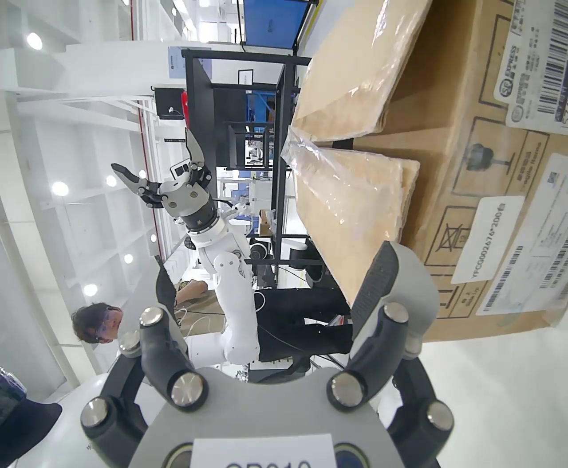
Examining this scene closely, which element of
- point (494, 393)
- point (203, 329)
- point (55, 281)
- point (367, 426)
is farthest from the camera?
point (55, 281)

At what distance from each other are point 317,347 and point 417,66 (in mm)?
1104

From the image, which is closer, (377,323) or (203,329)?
(377,323)

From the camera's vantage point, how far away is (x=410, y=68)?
0.10 meters

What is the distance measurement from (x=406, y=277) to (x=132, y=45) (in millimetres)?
4781

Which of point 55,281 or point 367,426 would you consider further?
point 55,281

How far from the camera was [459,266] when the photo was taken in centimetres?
11.3

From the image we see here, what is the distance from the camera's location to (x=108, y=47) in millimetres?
3016

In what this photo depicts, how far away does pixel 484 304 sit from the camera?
12.7cm

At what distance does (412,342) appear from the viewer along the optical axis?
0.07 metres

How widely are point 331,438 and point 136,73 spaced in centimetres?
468.0

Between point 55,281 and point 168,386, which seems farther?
point 55,281

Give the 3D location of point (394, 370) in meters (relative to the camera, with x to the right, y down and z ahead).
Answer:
(0.035, 0.040, 0.063)

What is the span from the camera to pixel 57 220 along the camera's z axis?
3.35 m

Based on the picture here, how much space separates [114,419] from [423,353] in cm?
39.3

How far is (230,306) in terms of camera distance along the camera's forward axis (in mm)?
480

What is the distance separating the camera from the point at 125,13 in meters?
3.56

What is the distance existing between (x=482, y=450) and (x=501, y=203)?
0.30m

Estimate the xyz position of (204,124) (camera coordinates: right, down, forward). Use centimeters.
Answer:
(-29.5, -45.8, 87.5)

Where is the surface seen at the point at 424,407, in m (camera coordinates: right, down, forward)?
(0.046, 0.053, 0.063)

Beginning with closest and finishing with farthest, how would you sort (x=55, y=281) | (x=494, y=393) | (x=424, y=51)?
(x=424, y=51), (x=494, y=393), (x=55, y=281)

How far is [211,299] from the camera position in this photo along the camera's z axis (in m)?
1.24

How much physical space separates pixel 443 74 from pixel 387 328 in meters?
0.11
